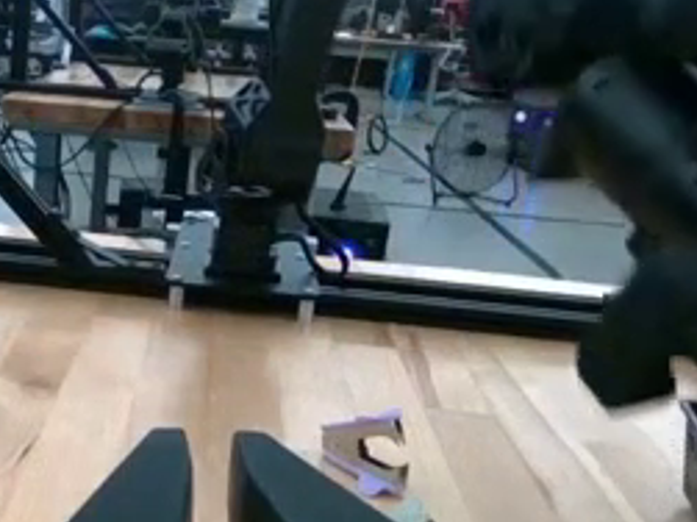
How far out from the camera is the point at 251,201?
2.519 ft

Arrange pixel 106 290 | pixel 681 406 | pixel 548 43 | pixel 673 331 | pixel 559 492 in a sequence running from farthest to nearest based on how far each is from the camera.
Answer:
pixel 106 290
pixel 681 406
pixel 559 492
pixel 548 43
pixel 673 331

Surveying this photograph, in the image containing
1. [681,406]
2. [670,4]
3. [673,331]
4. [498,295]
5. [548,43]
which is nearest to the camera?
[673,331]

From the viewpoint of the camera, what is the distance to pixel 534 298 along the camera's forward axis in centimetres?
84.9

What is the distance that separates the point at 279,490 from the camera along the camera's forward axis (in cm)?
8.7

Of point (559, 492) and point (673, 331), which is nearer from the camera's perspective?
point (673, 331)

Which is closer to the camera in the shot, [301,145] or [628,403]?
[628,403]

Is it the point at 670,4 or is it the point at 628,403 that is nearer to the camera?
the point at 628,403

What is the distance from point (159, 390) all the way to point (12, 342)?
12.2 cm

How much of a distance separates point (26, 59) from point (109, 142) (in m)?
0.357

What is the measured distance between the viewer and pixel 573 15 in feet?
1.382

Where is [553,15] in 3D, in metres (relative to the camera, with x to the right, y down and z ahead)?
(0.084, -0.105, 0.427)

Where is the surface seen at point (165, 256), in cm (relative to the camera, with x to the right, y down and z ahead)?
(-16.7, -0.4, 81.3)

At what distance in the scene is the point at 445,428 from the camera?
23.27 inches

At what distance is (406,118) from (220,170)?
3534 millimetres

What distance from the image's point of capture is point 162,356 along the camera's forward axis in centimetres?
63.1

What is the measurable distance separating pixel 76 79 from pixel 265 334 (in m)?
1.744

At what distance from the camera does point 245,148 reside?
0.715 metres

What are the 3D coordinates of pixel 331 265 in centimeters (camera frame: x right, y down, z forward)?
(-1.8, 0.4, 85.5)

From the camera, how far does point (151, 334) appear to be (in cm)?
67.0

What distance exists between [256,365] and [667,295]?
0.366m

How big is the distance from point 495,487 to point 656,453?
0.133 metres

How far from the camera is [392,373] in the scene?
67.3cm
